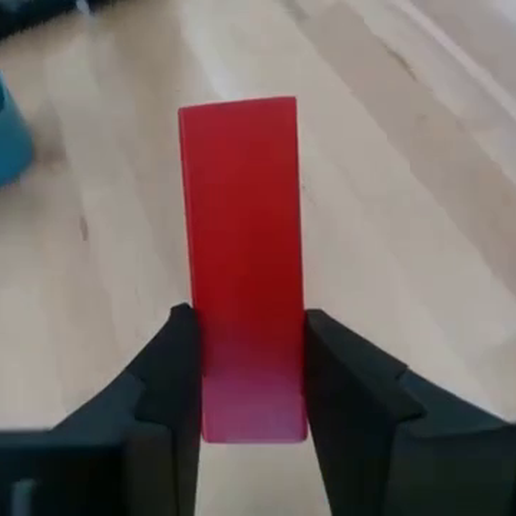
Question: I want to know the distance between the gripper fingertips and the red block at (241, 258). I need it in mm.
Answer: 21 millimetres

